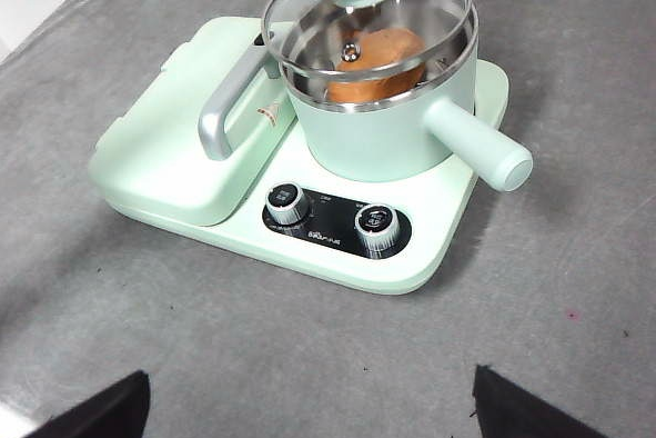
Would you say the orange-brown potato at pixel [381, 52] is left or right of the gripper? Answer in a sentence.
With respect to the fingers, the orange-brown potato at pixel [381, 52] is located on the right.

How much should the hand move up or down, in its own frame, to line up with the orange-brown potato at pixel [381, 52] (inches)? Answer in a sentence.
The TCP, moving up or down in the tool frame to center on the orange-brown potato at pixel [381, 52], needs to go 3.3 inches up.

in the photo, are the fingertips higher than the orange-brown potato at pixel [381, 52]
No.

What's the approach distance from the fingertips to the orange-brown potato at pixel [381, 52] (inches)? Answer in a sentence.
The orange-brown potato at pixel [381, 52] lies ahead of the gripper tips, along the gripper axis, by 12.3 inches.

